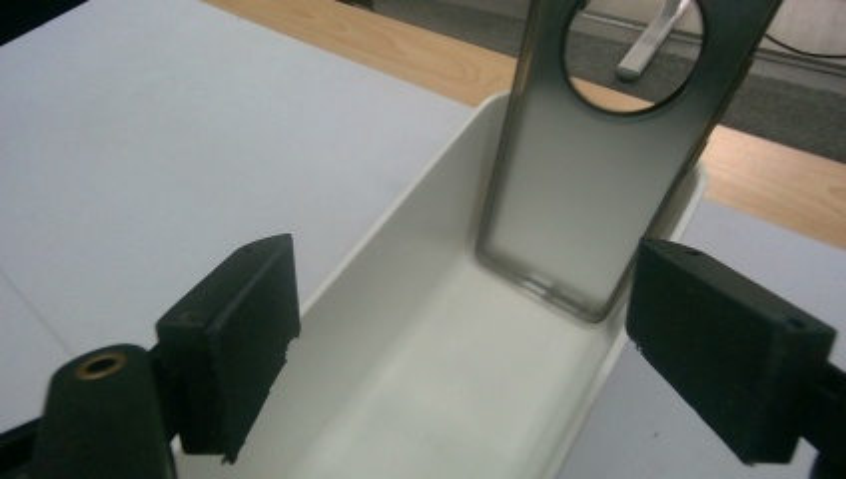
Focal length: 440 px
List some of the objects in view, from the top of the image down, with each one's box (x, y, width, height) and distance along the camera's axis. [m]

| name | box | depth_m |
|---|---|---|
| gray translucent phone case | [477, 0, 303, 321] | 0.206 |
| white plastic bin | [178, 96, 447, 383] | 0.229 |

